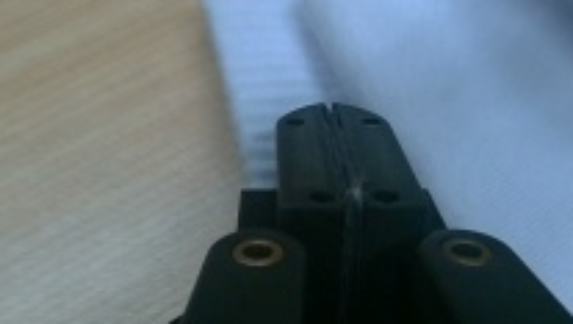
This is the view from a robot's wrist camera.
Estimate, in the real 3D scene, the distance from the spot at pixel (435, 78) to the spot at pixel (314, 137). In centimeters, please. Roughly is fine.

Approx. 3 cm

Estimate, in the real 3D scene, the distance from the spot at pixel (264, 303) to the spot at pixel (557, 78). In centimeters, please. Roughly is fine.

Approx. 7 cm

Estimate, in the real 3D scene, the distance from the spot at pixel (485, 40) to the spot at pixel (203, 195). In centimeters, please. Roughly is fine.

Approx. 6 cm

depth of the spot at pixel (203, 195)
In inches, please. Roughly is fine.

Approx. 5 in

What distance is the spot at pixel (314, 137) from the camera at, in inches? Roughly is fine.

Approx. 4 in

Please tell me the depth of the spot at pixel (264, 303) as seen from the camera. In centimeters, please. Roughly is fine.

Approx. 6 cm

